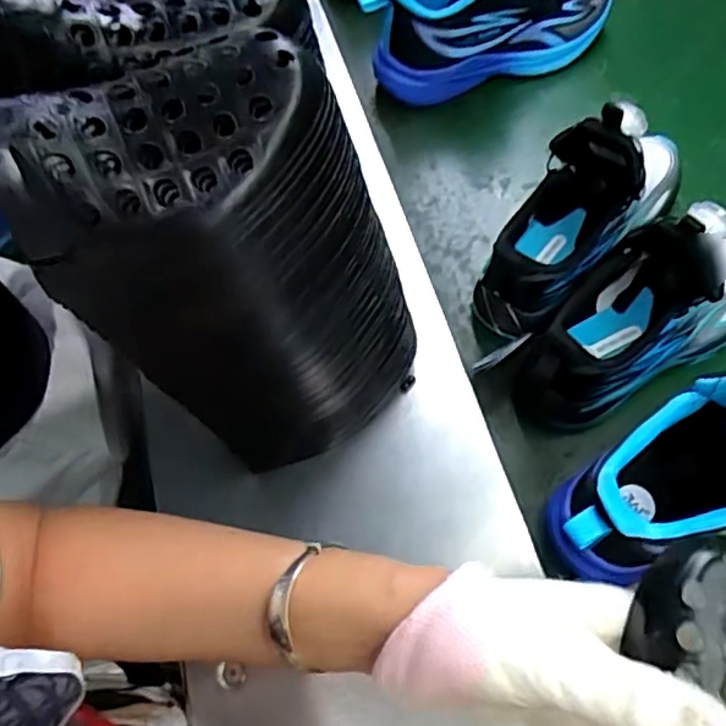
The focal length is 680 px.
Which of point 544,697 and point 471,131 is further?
point 471,131

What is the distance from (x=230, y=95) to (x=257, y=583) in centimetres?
20.7

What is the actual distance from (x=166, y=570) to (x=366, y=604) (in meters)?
0.10

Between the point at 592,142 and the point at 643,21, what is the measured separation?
1.081ft

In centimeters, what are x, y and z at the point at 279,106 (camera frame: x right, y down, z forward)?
(-3.5, -10.6, 28.8)

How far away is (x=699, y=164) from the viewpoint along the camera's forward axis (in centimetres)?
60.0

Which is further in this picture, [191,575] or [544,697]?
[191,575]

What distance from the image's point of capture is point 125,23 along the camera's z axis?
1.075 feet

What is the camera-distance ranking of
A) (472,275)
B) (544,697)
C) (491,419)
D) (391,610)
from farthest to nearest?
(472,275) > (491,419) > (391,610) > (544,697)

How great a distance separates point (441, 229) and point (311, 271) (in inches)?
11.20

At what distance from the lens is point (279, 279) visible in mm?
327

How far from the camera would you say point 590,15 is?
2.147 ft

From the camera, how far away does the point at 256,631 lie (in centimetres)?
29.8

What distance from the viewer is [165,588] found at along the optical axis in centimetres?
30.3

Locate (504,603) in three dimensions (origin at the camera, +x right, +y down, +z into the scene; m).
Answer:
(0.054, 0.092, 0.257)

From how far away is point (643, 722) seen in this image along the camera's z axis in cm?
21.1

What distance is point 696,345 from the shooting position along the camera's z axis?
1.602 feet

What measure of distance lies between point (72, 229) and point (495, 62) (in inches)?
19.48

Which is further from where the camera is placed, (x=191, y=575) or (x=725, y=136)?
(x=725, y=136)

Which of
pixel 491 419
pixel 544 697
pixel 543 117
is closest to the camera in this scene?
pixel 544 697

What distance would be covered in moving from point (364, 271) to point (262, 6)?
13.9 centimetres

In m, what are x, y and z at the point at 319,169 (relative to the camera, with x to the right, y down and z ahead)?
(-0.019, -0.086, 0.306)

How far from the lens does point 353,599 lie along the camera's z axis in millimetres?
273
